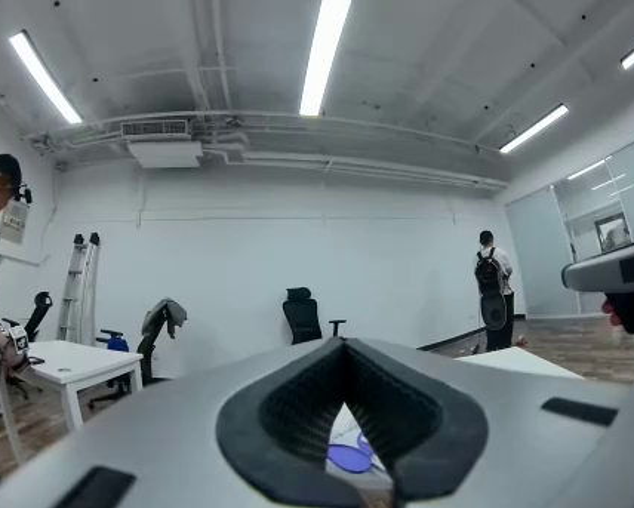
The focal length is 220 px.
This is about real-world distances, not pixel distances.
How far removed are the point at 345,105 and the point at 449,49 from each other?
165.3 cm

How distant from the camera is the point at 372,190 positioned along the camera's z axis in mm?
3433

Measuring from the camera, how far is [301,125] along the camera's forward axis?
2.753 metres

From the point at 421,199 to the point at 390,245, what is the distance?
1.131 metres

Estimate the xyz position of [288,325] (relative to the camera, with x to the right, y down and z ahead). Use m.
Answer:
(-0.373, 0.903, 2.814)

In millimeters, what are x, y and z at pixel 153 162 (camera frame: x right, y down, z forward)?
(-2149, -1131, 2460)

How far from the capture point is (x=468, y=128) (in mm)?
3311

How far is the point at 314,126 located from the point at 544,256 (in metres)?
4.651

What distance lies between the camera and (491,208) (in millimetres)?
3966

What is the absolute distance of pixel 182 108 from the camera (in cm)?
239.6

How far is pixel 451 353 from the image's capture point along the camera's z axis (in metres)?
2.832

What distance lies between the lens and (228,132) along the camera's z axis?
2.513 meters

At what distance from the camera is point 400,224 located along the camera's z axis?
3404 mm

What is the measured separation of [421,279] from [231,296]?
274.9 centimetres

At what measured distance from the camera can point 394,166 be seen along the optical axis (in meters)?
2.929

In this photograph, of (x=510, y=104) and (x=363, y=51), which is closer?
(x=363, y=51)

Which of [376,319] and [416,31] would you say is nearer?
[416,31]

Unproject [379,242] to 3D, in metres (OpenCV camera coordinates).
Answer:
(0.945, -0.173, 3.273)

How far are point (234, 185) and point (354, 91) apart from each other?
217.6 centimetres

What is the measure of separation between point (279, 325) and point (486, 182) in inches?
171.02

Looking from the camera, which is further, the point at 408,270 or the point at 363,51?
the point at 408,270
